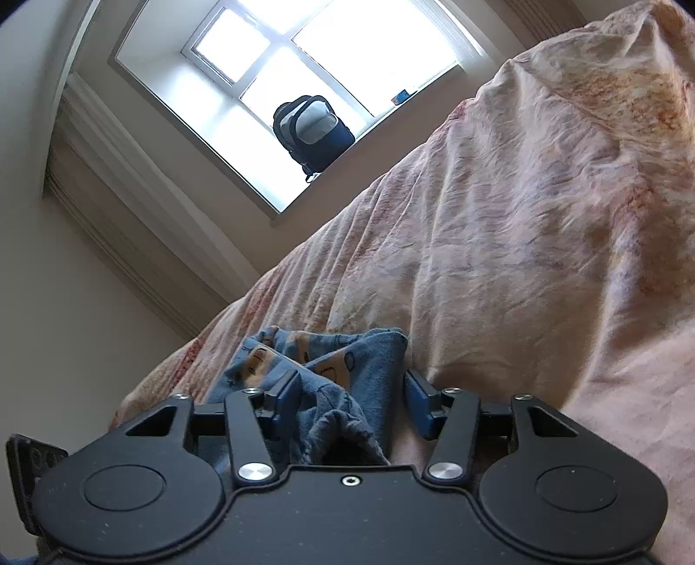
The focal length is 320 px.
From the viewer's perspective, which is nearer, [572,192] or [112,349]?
[572,192]

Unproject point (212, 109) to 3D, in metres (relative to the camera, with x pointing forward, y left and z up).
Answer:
(1.716, 0.920, 1.244)

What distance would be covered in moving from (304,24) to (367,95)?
71.2cm

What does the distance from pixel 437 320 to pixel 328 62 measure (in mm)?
2263

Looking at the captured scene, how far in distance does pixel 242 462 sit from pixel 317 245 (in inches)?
13.56

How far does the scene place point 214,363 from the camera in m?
0.457

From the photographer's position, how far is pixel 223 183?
165.5 cm

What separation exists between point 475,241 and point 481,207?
0.035m

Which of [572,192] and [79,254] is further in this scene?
[79,254]

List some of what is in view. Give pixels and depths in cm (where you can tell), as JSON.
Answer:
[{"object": "bunched pants", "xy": [342, 352]}, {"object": "backpack", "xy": [313, 130], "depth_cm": 148.3}]

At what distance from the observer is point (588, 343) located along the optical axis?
0.090 metres

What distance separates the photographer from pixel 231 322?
1.600 ft

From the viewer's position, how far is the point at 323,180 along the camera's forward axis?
1.573m

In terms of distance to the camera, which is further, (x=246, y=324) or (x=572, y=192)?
(x=246, y=324)

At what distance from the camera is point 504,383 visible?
0.357ft

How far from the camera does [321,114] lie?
146.8 cm

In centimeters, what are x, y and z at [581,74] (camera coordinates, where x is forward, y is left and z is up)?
(16.2, -18.4, 18.1)

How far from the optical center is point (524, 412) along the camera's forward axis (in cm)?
7.5
